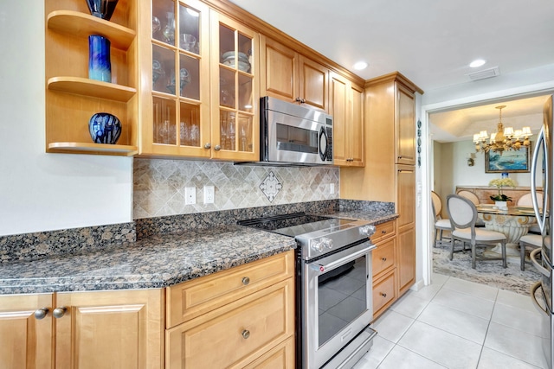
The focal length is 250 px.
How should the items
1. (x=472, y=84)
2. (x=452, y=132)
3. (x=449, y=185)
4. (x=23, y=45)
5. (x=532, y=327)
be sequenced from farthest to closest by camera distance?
(x=449, y=185)
(x=452, y=132)
(x=472, y=84)
(x=532, y=327)
(x=23, y=45)

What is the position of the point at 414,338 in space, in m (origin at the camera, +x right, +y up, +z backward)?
(1.10, -1.24, -2.04)

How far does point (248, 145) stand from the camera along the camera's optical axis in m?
1.61

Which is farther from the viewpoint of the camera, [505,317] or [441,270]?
[441,270]

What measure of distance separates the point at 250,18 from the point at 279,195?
134 cm

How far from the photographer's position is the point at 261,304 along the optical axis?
1.27 m

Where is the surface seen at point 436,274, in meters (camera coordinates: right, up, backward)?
(2.11, -1.19, -3.34)

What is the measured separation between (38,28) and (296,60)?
4.83 feet

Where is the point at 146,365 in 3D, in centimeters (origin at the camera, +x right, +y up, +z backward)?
(-48, -67, -93)

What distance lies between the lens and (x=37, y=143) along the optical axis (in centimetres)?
113

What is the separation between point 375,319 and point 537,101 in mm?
4043

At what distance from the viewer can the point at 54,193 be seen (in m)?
1.16

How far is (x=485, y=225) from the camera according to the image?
434cm

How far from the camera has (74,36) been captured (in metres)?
1.22

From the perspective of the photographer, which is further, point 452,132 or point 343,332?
point 452,132

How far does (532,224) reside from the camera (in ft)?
12.2

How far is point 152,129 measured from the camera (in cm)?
123

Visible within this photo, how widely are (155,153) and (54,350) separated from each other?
0.83 m

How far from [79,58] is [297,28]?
1292mm

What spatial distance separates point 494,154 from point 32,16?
791 cm

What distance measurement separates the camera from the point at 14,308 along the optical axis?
2.80ft

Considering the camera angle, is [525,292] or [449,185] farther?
[449,185]

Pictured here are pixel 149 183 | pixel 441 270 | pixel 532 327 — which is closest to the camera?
pixel 149 183
